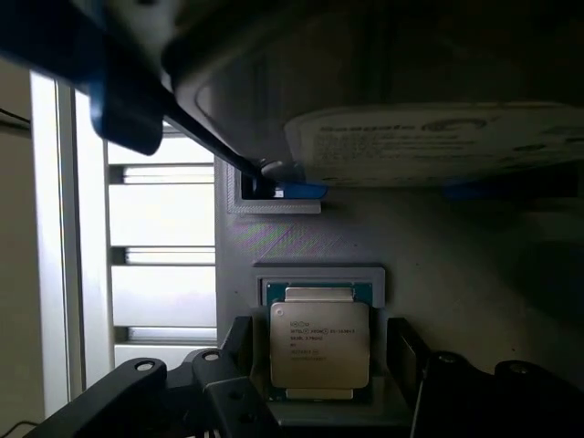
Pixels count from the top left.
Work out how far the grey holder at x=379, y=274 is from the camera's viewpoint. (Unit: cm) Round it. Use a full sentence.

From the viewpoint of this photo, the grey holder at x=379, y=274 is 15 centimetres away.

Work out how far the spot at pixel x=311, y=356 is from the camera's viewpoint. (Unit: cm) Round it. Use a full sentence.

From the viewpoint of this photo, the spot at pixel x=311, y=356 is 15 centimetres away.

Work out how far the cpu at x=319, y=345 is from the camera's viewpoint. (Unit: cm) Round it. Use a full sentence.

From the viewpoint of this photo, the cpu at x=319, y=345 is 15 centimetres away.

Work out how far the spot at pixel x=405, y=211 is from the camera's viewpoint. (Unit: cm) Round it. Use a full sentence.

From the viewpoint of this photo, the spot at pixel x=405, y=211 is 16 centimetres away.

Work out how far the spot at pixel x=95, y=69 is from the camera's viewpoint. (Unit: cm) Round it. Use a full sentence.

From the viewpoint of this photo, the spot at pixel x=95, y=69 is 3 centimetres away.

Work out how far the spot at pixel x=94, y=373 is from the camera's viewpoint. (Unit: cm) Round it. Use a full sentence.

From the viewpoint of this photo, the spot at pixel x=94, y=373 is 18 centimetres away.

